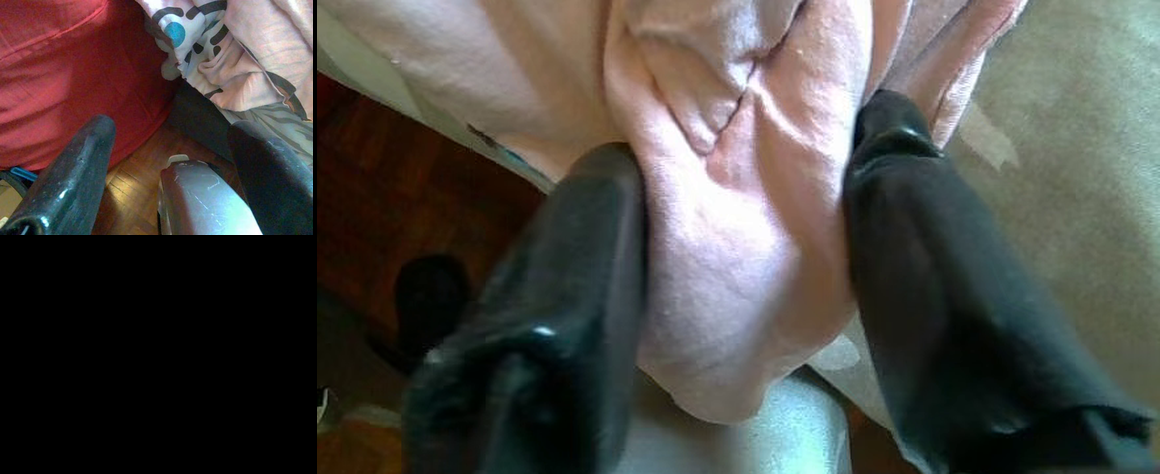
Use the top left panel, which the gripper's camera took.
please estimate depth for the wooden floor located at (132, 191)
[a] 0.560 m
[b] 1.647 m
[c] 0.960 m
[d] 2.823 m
a
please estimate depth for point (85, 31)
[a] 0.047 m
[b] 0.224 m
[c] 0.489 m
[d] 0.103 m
b
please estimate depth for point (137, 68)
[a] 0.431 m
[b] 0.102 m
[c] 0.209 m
a
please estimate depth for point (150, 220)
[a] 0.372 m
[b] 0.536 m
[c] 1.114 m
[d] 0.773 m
b
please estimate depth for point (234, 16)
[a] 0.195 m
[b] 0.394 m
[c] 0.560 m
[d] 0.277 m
a
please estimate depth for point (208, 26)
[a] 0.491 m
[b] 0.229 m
b
